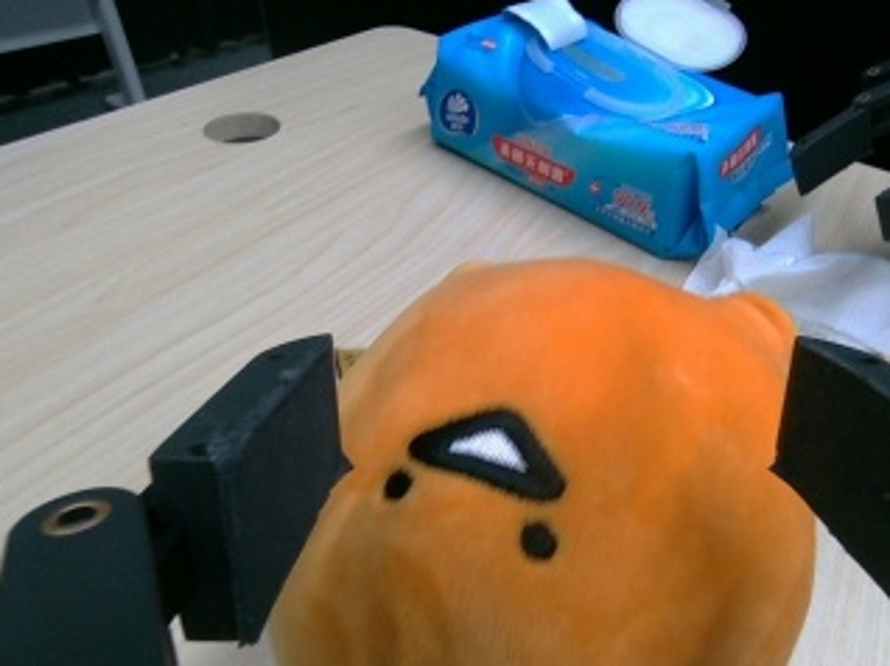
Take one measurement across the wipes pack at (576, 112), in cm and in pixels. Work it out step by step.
Real size ≈ 21.2 cm
Edge pixels: (437, 51), (765, 196)
Apparent size = √((765 - 437)² + (196 - 51)²) = 359 px
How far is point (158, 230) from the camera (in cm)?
31.9
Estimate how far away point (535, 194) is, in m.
0.37
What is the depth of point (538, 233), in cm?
33.9
